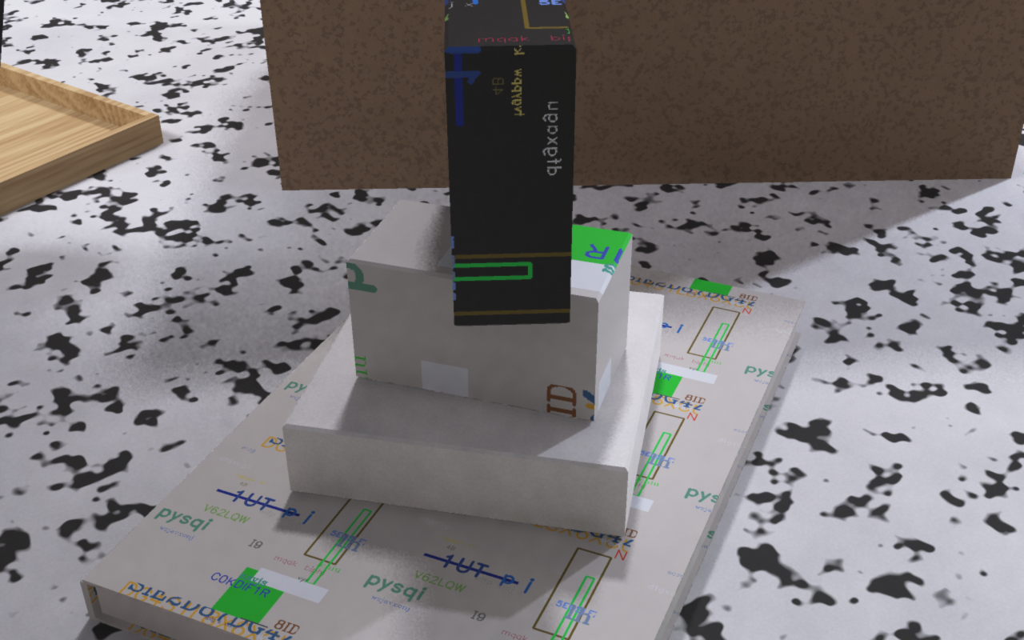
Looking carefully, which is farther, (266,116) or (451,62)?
(266,116)

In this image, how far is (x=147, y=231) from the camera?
47.4 cm

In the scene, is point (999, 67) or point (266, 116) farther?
point (266, 116)

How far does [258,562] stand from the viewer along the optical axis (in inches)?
11.92

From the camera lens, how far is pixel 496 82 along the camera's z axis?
0.823 feet

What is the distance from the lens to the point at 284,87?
0.479 meters

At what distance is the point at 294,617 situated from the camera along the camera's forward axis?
0.943ft

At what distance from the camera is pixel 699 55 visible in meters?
0.477

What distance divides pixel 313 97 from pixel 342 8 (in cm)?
3.8

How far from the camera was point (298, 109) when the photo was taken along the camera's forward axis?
0.484m

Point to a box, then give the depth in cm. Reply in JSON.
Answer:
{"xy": [510, 159], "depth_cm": 26.0}

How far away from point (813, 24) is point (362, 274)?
24.4 centimetres

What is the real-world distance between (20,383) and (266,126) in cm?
20.4

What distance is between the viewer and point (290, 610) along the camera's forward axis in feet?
0.949

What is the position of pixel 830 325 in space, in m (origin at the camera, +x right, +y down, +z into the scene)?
(0.107, 0.002, 0.416)

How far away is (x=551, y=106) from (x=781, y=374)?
16.8 centimetres

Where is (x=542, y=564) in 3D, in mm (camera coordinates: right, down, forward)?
(8, 60, 302)

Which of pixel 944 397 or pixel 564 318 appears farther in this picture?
pixel 944 397
